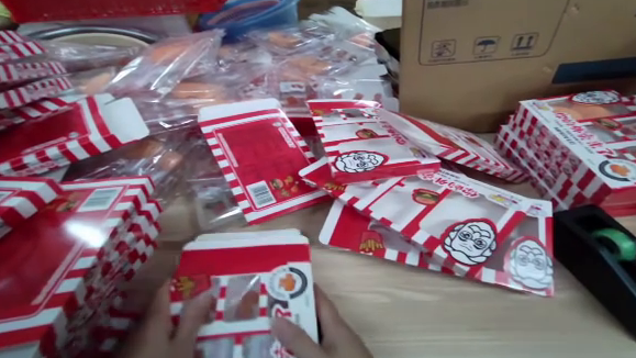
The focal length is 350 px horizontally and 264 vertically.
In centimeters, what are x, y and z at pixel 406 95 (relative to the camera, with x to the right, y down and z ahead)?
(14.0, -17.4, 51.4)

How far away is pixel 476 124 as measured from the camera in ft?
1.872

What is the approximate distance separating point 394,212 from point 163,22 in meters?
0.785

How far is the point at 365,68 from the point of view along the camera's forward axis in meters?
0.697

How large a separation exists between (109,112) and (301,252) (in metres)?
0.378

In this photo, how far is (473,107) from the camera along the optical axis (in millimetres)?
532

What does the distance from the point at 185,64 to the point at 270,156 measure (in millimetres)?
266

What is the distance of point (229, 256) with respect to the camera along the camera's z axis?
0.377 metres

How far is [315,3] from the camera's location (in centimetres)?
171.8

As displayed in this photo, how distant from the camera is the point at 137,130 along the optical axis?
458 mm

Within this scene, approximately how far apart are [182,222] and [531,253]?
0.438 metres

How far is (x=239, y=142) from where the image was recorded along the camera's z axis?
489 mm

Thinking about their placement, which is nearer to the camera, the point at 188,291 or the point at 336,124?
the point at 188,291

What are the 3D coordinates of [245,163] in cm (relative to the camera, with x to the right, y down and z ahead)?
(-9.7, -3.0, 47.7)

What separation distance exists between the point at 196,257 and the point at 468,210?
0.297 m

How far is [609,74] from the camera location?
1.563 ft

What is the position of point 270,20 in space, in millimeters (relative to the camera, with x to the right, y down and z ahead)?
(-120, -526, 791)

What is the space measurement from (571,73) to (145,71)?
67.0 cm

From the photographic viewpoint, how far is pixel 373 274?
1.354 feet
